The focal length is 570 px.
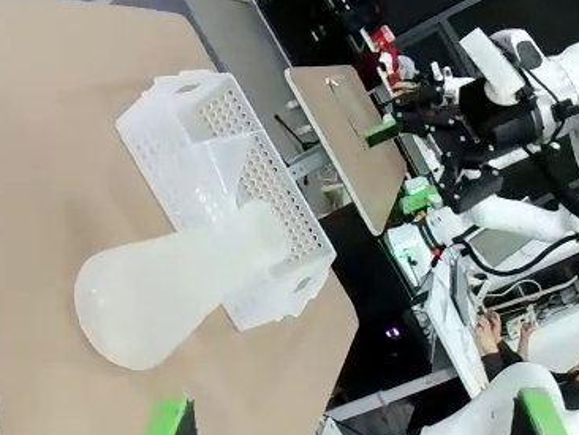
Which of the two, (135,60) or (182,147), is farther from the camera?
(135,60)

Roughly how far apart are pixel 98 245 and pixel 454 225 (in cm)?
154.7

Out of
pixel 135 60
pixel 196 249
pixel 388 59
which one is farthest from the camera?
pixel 388 59

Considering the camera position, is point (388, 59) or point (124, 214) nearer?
point (124, 214)

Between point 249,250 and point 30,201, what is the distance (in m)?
0.191

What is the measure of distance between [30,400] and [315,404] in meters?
0.406

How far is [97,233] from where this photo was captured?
1.622ft

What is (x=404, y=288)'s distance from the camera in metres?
1.848

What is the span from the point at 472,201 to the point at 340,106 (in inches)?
62.96

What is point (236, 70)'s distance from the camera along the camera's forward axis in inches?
137.82

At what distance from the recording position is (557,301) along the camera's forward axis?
14.777ft

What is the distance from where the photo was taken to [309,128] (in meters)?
4.222

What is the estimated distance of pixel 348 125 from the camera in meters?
2.073

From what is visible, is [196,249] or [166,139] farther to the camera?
[166,139]

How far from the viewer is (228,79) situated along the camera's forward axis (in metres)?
0.751

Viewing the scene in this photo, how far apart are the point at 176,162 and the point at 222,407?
0.814ft

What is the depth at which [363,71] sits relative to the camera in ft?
12.568

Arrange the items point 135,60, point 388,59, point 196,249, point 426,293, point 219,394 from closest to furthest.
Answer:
1. point 196,249
2. point 219,394
3. point 135,60
4. point 426,293
5. point 388,59

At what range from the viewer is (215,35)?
136.56 inches

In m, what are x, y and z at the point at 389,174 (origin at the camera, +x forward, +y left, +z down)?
(2.289, -0.403, -0.175)

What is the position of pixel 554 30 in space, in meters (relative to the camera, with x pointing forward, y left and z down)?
(3.946, -2.006, -1.479)

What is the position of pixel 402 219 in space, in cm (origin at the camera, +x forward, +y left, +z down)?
(209.0, -41.6, 0.4)

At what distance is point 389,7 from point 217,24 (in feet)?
4.900
